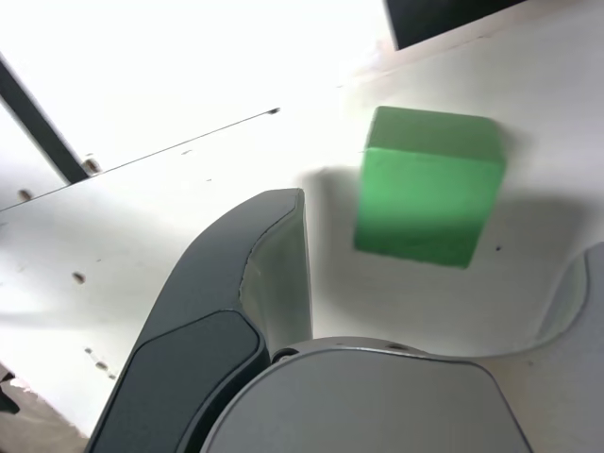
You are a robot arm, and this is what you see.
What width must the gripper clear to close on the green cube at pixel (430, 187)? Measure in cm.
It measures about 3.9 cm.
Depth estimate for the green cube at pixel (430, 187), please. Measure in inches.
Estimated at 4.3 in.
